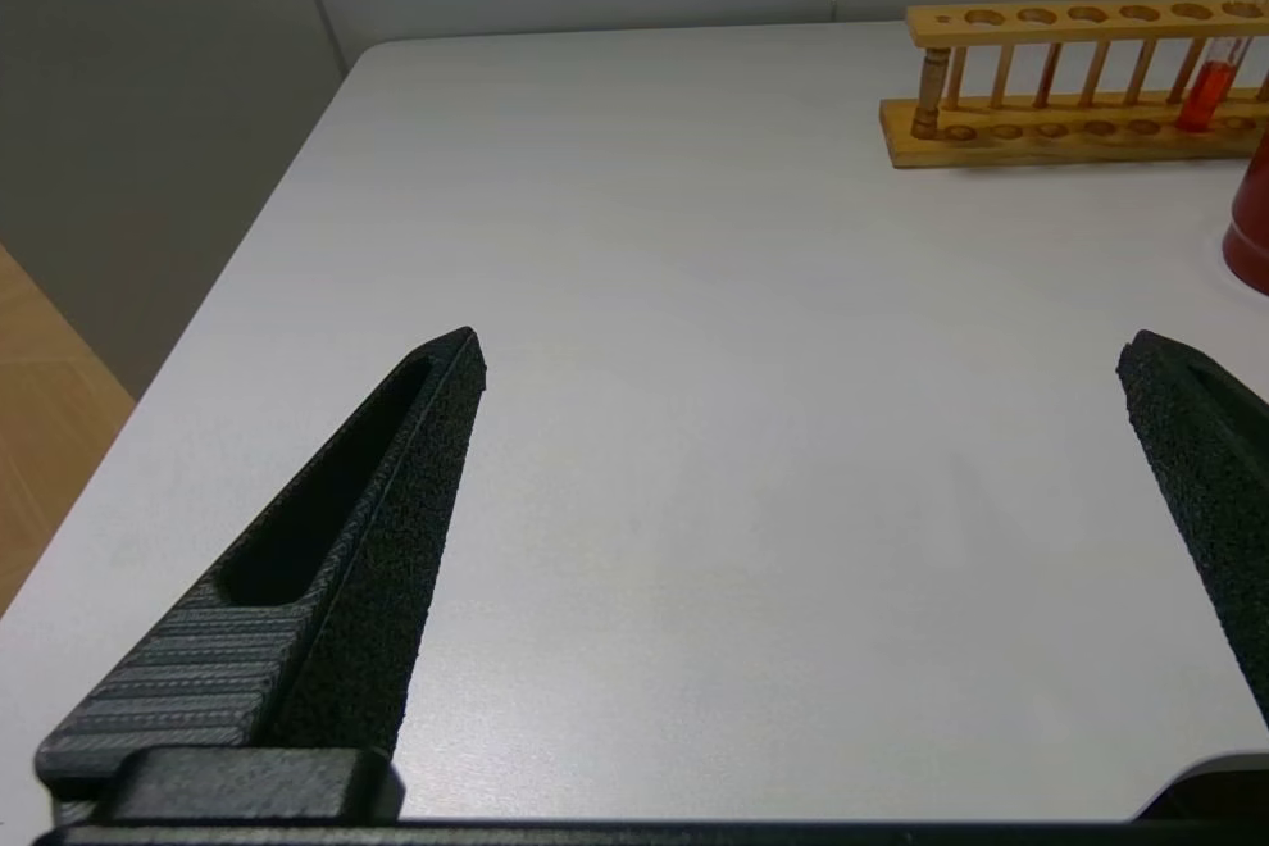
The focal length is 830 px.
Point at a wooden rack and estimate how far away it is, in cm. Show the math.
Location: (951, 130)
Opposite edges: (1083, 2), (1088, 161)
Size in the image = sqrt((1088 - 1083)^2 + (161 - 2)^2) = 159 px
Real size: about 7.9 cm
Distance = focal length * real size / size in the image = 830 * 7.9 / 159 = 41.2 cm
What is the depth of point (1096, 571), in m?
0.273
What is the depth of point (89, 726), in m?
0.057
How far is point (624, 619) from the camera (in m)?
0.263
